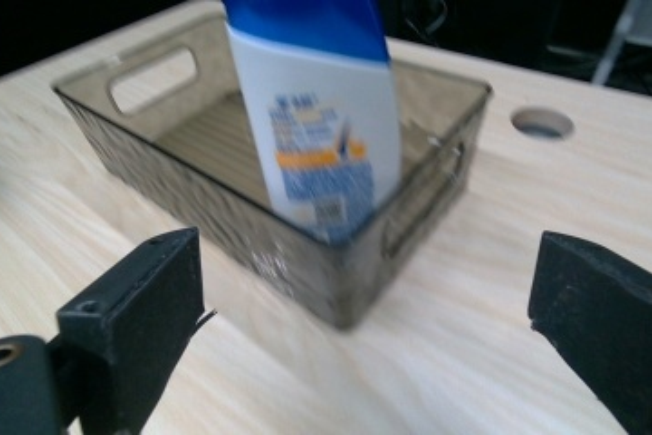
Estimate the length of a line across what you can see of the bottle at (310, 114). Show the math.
Real size ~ 5.7 cm
Edges: (252, 129), (393, 95)
Size in the image = sqrt((393 - 252)**2 + (129 - 95)**2) = 145 px
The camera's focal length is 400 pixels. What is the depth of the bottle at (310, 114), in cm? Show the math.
Distance from the camera = focal length * real size / size in the image = 400 * 5.7 / 145 = 15.7 cm
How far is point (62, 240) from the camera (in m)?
0.28
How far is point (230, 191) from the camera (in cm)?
18.8
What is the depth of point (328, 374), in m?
0.20
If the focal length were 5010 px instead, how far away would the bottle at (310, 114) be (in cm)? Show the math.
Distance from the camera = focal length * real size / size in the image = 5010 * 5.7 / 145 = 196.9 cm
